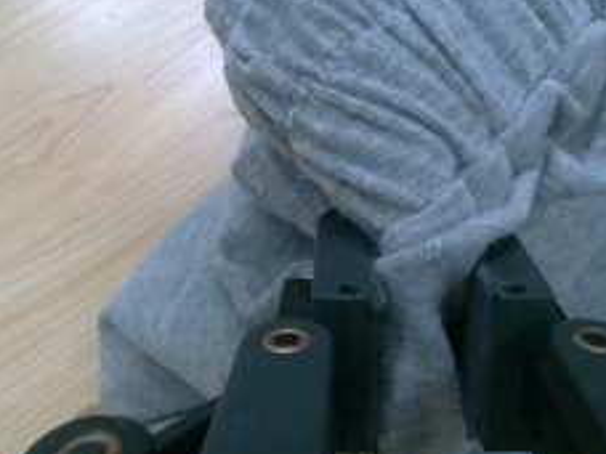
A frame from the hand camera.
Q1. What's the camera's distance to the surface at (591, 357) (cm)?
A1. It's roughly 6.4 cm from the lens.

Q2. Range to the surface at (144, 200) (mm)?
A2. 191 mm, roughly.

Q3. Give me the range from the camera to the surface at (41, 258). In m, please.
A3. Maybe 0.181 m.

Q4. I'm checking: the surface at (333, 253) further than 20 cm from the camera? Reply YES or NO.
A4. NO.

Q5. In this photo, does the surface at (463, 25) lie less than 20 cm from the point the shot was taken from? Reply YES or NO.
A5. YES.

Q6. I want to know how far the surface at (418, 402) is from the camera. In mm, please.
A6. Depth: 86 mm.

